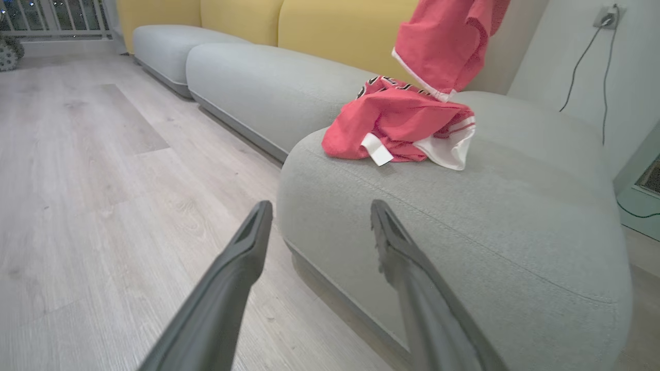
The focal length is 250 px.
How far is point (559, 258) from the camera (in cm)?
29.4
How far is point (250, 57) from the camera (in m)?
1.130
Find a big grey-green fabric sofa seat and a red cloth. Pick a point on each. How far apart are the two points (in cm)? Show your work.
Big grey-green fabric sofa seat: at (509, 220), depth: about 33.5 cm
Red cloth: at (395, 111), depth: about 40.1 cm
Difference across the image: about 21.5 cm
Depth difference = 40.1 - 33.5 = 6.6 cm
Straight-line distance = sqrt(difference across the image^2 + depth difference^2) = sqrt(21.5^2 + 6.6^2) = 22.5 cm
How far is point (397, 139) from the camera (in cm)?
40.3
